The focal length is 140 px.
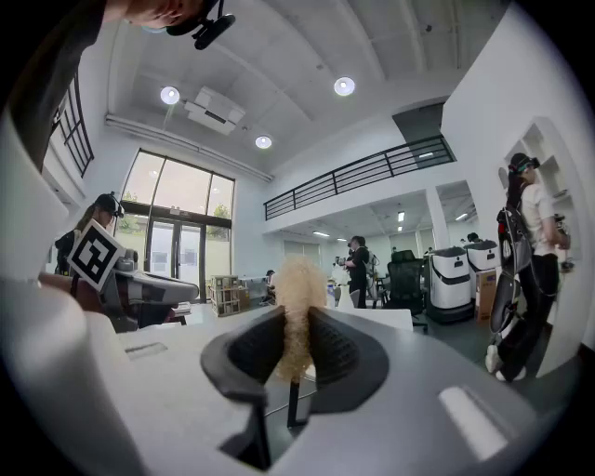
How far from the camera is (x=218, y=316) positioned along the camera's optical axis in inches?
104.45

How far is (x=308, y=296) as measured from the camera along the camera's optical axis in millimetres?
98

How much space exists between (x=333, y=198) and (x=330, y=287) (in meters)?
3.318

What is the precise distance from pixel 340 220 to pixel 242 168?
429.4 centimetres

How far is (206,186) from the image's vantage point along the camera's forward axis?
13.886 feet

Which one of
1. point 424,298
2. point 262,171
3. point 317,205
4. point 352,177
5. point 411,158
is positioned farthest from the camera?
point 262,171

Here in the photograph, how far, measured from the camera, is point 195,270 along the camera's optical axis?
355.0 centimetres

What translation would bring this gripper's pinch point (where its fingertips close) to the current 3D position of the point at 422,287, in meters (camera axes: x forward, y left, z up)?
(1.381, -1.692, -0.631)

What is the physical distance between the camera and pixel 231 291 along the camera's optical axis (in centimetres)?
302.3

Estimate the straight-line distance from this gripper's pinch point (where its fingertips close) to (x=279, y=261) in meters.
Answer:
5.775

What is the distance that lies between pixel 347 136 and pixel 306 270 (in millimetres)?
5064

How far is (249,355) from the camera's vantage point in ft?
0.205

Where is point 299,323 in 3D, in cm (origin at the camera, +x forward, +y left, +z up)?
(9.4, -0.1, -6.4)

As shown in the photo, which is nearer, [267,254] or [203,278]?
[203,278]

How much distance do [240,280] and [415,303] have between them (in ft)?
14.076

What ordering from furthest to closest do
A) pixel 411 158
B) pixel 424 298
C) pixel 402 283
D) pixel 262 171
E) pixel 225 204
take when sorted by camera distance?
pixel 262 171 → pixel 225 204 → pixel 411 158 → pixel 402 283 → pixel 424 298

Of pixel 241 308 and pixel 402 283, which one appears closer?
pixel 402 283

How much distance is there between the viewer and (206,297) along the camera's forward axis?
3557 millimetres

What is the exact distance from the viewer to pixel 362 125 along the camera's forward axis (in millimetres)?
3403

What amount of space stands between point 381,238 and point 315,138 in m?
4.891

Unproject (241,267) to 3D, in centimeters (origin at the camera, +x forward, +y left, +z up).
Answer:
(445.9, 192.8, -99.6)

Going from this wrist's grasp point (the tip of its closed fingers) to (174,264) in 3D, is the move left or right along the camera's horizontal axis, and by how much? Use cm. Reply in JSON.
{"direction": "left", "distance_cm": 343.7}

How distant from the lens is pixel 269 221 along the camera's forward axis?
547.1 cm

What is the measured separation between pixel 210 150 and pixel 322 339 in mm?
5561

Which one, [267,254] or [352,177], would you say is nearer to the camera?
[352,177]

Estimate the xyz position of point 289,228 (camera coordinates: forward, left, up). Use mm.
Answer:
(5376, 356, 361)

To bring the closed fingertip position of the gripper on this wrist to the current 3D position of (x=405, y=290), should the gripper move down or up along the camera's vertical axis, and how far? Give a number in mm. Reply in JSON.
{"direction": "down", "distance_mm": 707}
